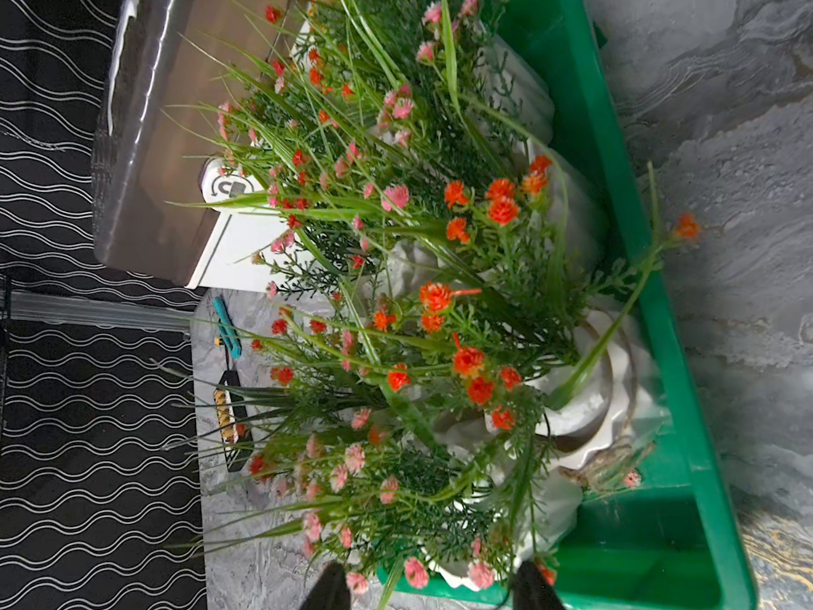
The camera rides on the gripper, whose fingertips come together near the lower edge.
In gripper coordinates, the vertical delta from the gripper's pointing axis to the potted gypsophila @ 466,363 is 23 millimeters up.
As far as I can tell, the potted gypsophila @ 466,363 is 140 millimeters from the camera.
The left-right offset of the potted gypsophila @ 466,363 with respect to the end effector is 10 millimeters to the right.
